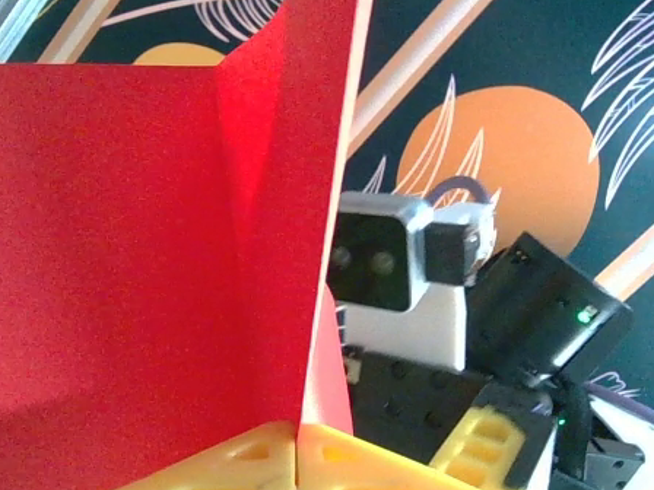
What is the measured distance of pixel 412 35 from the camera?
0.675 metres

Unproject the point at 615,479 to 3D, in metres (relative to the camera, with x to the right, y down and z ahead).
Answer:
(0.154, 0.125, 0.319)

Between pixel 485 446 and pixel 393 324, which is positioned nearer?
pixel 485 446

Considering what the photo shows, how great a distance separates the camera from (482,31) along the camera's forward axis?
2.190ft

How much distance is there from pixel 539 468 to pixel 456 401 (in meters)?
0.049

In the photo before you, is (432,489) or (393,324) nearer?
(432,489)

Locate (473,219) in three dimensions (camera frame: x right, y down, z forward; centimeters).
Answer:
(5.6, -1.0, 22.8)

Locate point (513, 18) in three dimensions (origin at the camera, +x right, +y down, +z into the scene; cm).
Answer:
(20.8, -25.5, 66.2)

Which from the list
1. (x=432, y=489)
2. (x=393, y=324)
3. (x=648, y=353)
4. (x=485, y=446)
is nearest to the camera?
(x=432, y=489)

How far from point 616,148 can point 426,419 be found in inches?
22.16

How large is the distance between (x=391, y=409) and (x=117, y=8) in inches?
26.66

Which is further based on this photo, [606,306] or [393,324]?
[606,306]

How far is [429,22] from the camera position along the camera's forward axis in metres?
0.671

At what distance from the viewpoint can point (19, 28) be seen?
2.349ft

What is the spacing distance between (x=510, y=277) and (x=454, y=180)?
1.405 feet

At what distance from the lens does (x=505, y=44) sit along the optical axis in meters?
0.667

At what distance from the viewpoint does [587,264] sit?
697mm

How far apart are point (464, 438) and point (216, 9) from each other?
65.8cm

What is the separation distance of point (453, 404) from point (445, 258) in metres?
0.054

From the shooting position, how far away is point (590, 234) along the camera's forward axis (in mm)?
691

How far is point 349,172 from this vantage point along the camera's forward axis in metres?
0.710

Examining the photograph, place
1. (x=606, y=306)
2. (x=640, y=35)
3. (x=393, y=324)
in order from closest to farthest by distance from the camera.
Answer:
1. (x=393, y=324)
2. (x=606, y=306)
3. (x=640, y=35)

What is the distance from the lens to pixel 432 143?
69.3cm
